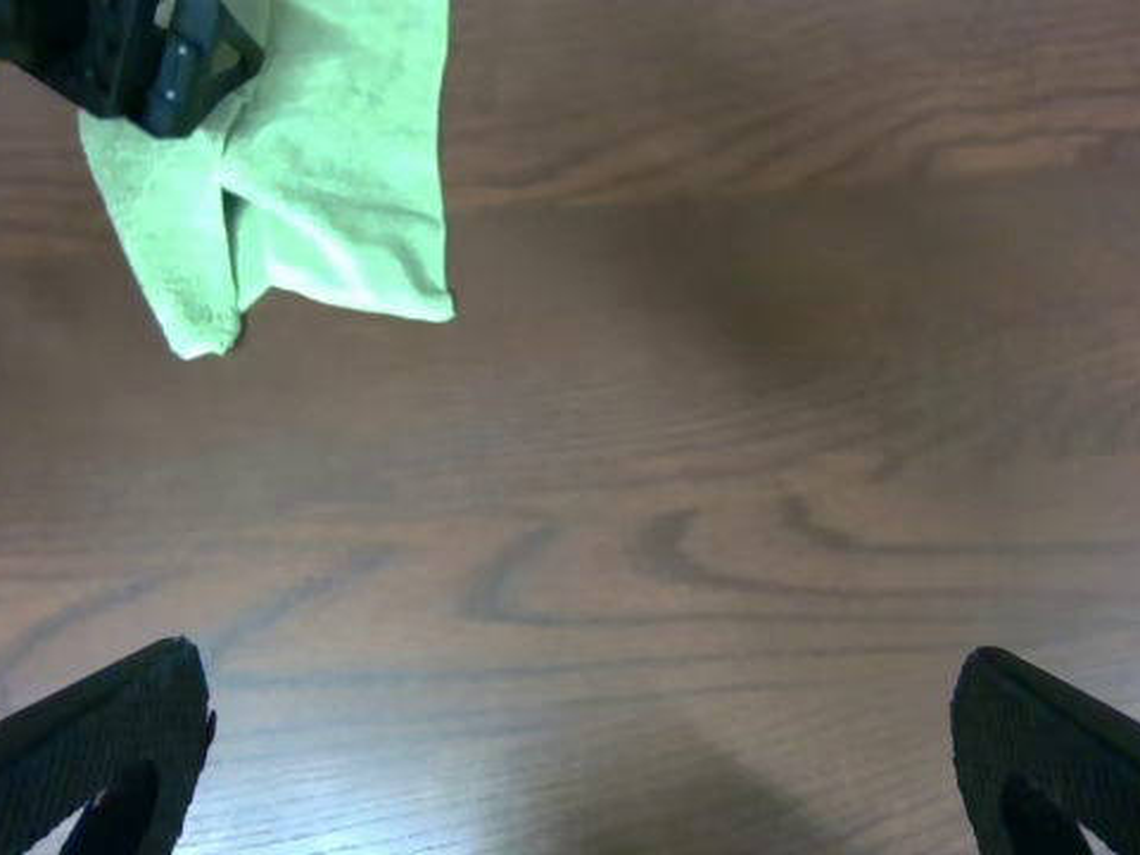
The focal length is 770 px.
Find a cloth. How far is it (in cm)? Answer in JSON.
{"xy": [286, 203], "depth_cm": 40.9}
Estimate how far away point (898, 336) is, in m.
0.435
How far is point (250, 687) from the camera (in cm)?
37.1
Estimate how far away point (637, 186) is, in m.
0.444
